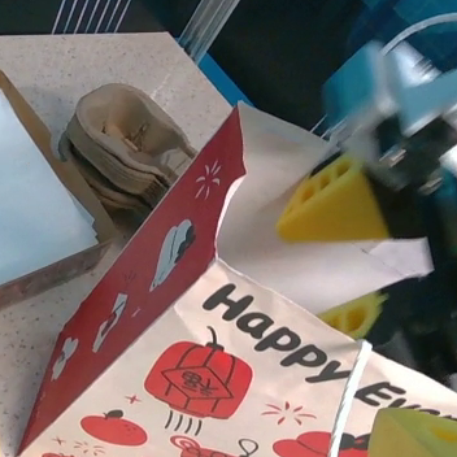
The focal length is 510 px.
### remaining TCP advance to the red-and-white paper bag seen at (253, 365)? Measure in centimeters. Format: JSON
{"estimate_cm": 10.0}

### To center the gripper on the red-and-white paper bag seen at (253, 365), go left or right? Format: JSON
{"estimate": "right"}

